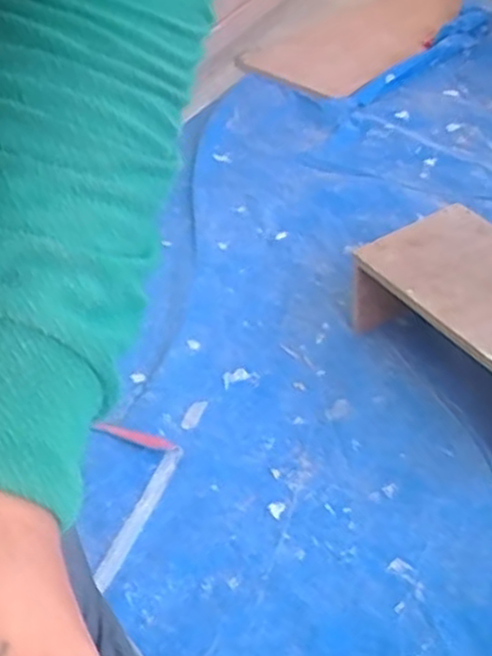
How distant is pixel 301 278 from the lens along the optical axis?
1.399m

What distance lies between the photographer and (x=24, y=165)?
0.250 meters

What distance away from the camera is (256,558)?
973 mm

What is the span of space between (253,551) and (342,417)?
0.268 metres

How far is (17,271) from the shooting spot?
23.5cm

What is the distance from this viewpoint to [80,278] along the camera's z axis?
0.244m

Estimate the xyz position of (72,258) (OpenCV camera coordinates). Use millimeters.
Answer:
(-54, -22, 244)

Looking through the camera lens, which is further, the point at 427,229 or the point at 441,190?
the point at 441,190

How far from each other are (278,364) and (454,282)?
1.055ft

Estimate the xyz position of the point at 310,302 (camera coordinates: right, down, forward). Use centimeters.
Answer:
(11.5, -4.5, 134.7)

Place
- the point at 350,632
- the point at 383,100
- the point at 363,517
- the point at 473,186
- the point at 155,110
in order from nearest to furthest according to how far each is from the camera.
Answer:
the point at 155,110 < the point at 350,632 < the point at 363,517 < the point at 473,186 < the point at 383,100

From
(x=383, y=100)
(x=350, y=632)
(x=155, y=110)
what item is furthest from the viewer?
(x=383, y=100)

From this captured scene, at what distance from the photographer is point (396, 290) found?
43.87 inches

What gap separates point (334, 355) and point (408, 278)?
0.676 feet

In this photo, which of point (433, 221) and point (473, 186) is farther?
point (473, 186)

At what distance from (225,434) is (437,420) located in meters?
0.324

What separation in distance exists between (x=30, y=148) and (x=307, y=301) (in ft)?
3.654

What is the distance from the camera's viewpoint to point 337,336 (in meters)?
1.280

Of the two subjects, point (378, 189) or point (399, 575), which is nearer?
point (399, 575)

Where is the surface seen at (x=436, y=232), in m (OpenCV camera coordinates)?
(0.307, -0.154, 1.208)

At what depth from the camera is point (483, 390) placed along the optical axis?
1.123m

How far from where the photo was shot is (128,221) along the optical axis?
10.64 inches

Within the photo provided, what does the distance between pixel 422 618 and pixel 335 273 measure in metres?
0.685
